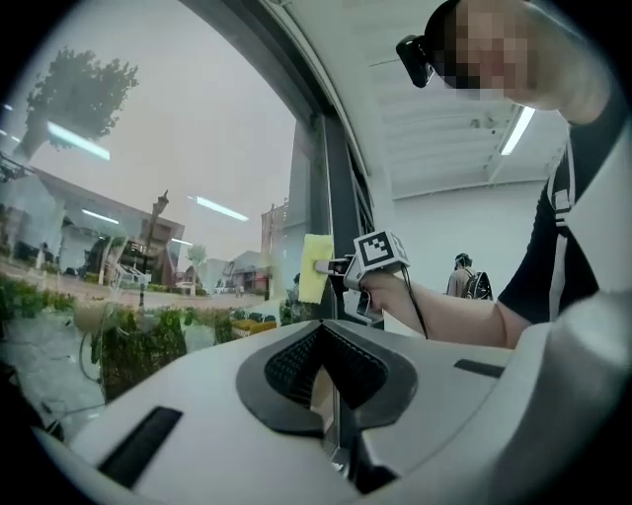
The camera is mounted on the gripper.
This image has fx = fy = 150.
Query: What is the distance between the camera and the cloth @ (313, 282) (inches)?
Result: Approx. 13.2 inches.
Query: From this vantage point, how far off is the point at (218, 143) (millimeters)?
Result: Approx. 382 millimeters.
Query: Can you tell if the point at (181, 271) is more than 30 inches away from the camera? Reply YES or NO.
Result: NO.
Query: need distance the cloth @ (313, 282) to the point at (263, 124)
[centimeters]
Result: Approx. 73.6 centimeters.
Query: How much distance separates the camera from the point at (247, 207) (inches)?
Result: Approx. 18.8 inches.
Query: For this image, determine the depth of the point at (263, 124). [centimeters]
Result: Approx. 55.5 centimeters.
